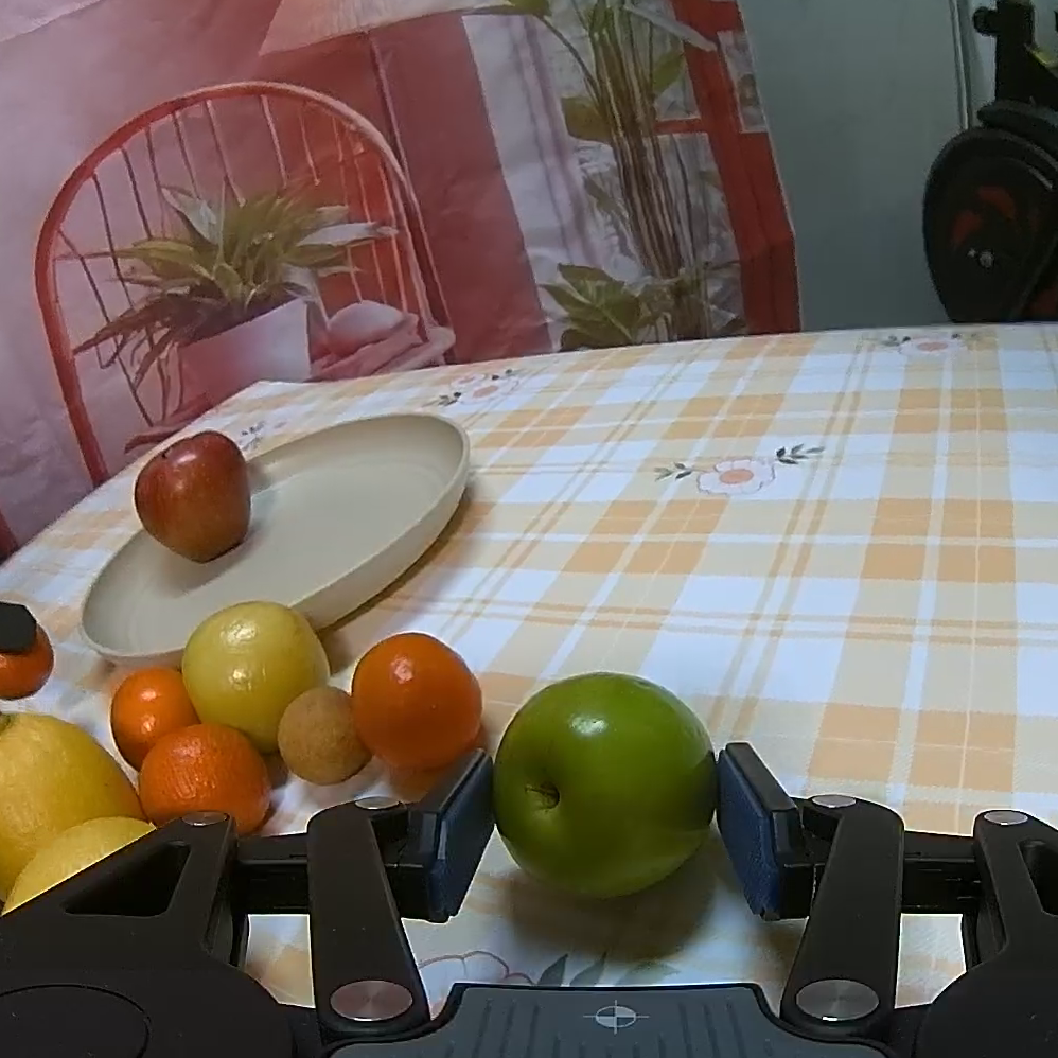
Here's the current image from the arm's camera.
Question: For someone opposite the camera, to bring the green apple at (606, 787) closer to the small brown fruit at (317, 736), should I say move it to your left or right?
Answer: right

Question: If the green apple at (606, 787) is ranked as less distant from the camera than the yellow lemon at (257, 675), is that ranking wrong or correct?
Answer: correct

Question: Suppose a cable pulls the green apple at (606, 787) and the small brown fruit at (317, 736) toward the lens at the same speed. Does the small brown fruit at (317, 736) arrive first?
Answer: no

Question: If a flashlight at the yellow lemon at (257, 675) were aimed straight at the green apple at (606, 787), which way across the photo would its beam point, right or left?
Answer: right

